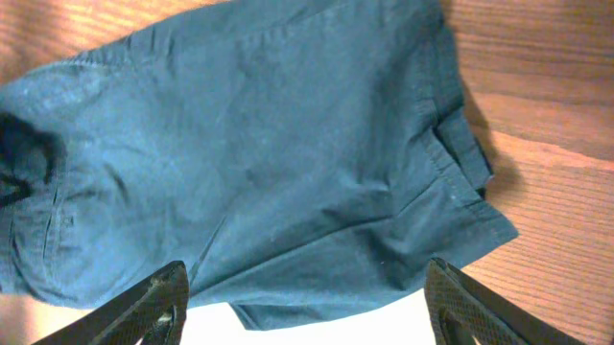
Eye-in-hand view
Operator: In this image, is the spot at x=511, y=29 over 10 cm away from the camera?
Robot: yep
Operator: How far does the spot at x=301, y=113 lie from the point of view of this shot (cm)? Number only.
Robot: 27.3
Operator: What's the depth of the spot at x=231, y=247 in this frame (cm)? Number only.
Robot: 28.7
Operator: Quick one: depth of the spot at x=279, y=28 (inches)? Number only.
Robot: 10.8
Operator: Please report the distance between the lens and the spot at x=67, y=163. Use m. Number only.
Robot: 0.342
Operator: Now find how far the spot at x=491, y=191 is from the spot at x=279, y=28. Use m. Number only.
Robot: 0.222
